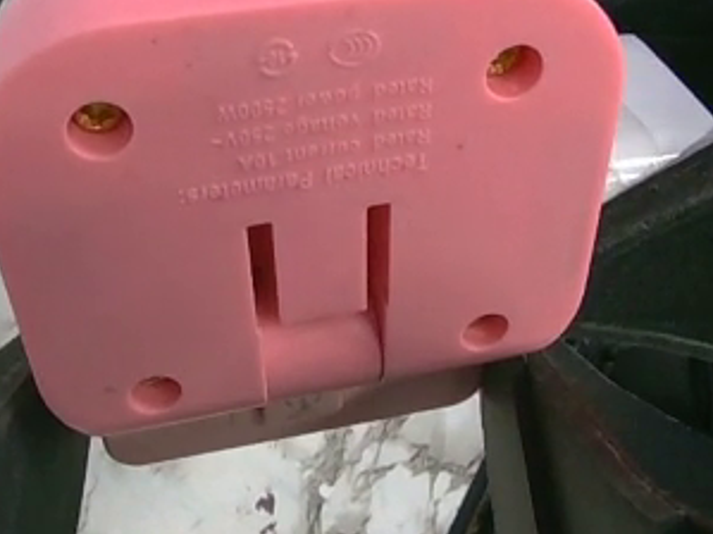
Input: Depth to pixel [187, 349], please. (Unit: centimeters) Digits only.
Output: 10.7
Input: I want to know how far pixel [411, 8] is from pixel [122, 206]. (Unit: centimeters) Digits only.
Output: 3.3
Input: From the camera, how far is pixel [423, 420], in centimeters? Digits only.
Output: 44.9
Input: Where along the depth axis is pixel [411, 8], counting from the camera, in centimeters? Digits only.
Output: 8.3
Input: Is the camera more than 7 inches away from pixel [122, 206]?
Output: no
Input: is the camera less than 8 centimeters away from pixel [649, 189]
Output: no
